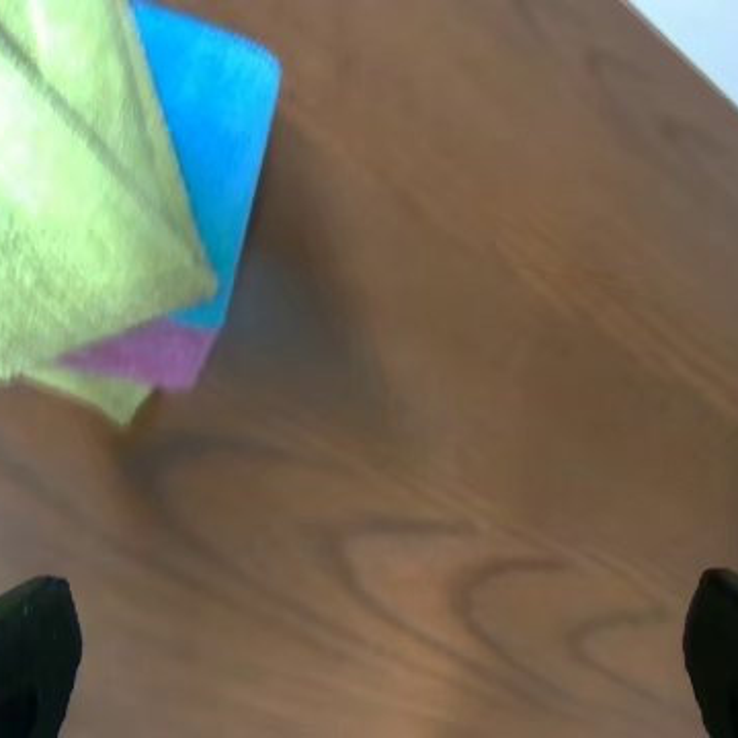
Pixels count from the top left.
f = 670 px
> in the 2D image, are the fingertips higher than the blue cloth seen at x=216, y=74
no
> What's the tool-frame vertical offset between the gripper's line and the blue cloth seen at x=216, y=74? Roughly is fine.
up 0.06 m
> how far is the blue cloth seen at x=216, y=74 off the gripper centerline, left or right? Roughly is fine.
left 0.07 m
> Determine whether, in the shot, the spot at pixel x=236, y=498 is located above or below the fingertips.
above
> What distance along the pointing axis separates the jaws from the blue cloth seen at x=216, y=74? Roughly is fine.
0.25 m
